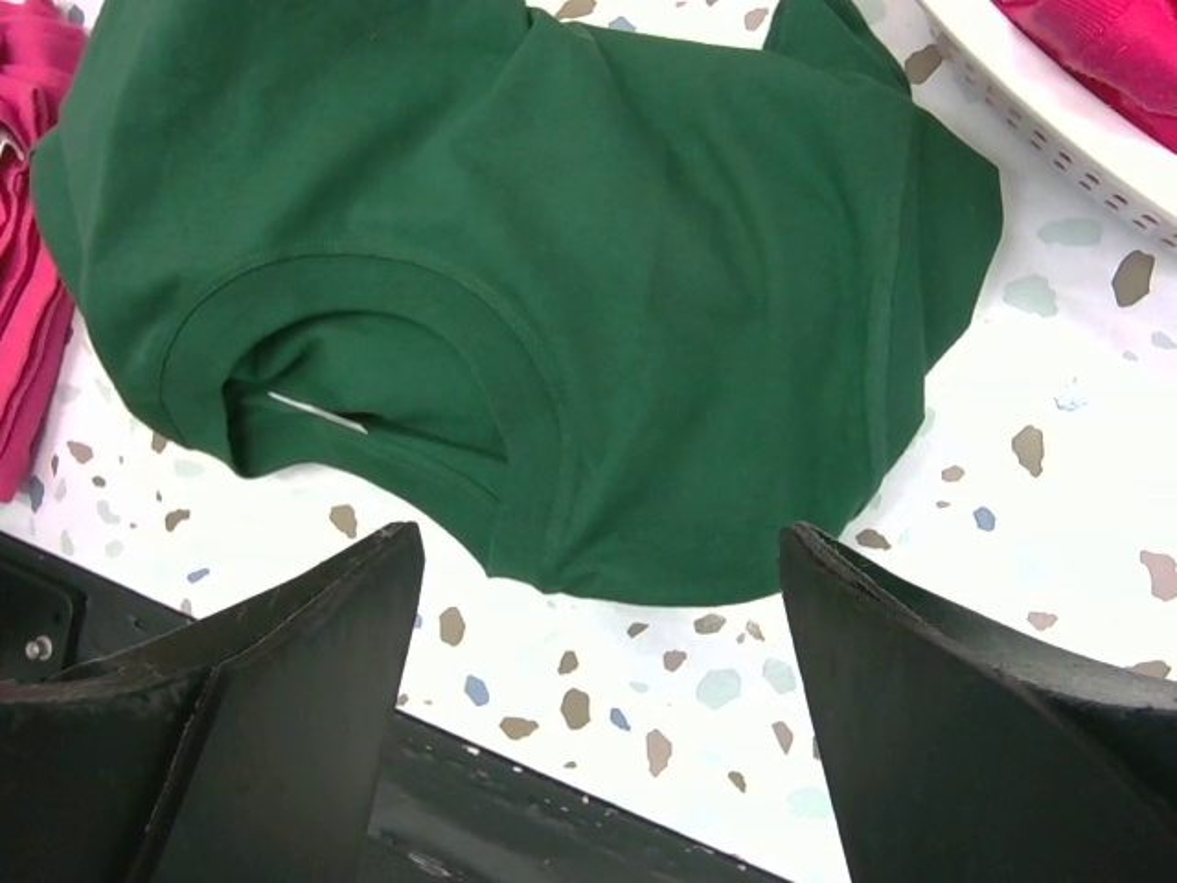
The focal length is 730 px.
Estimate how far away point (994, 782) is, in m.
0.07
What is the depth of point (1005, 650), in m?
0.08
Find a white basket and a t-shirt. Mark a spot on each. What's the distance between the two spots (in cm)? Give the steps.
White basket: pixel (1109, 160), depth ≈ 19.0 cm
T-shirt: pixel (618, 293), depth ≈ 26.8 cm
Gap across the image ≈ 13.0 cm
Depth gap = 26.8 − 19.0 = 7.8 cm
Total distance = √(gap across the image² + depth gap²) = √(13.0² + 7.8²) = 15.2 cm
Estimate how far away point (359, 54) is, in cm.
27.9
